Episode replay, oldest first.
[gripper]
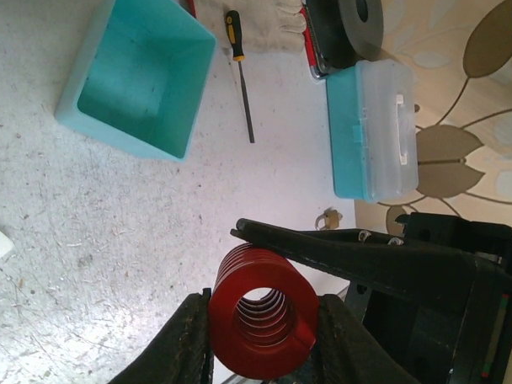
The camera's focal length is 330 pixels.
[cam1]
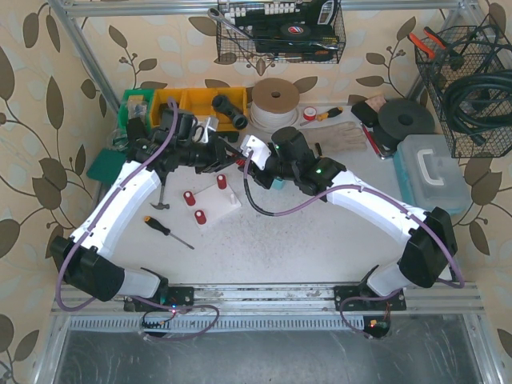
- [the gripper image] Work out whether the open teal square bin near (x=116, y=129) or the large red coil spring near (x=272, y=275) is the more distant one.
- the open teal square bin
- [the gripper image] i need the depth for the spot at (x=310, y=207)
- 61.0 cm
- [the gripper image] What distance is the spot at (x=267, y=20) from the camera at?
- 51.5 cm
